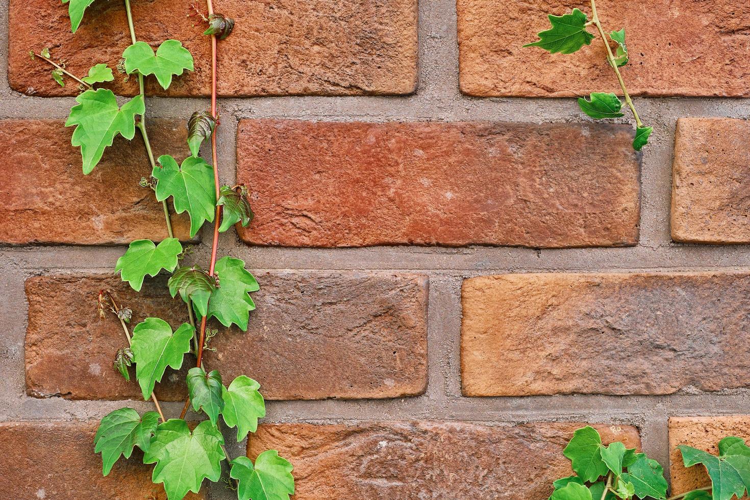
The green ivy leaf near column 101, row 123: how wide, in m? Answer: 0.039
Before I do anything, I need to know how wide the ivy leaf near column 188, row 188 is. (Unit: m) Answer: 0.032
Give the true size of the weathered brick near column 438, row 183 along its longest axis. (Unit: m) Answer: 0.213
